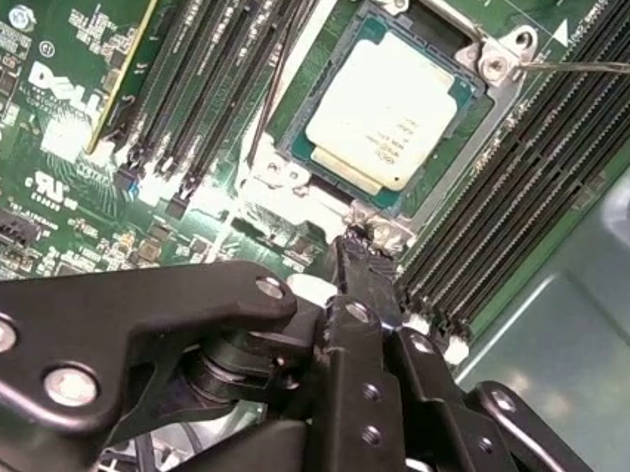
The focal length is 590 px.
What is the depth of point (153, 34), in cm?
17.8
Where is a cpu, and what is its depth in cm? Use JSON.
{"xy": [386, 108], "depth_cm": 20.2}
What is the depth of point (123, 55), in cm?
20.1
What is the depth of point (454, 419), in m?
0.098
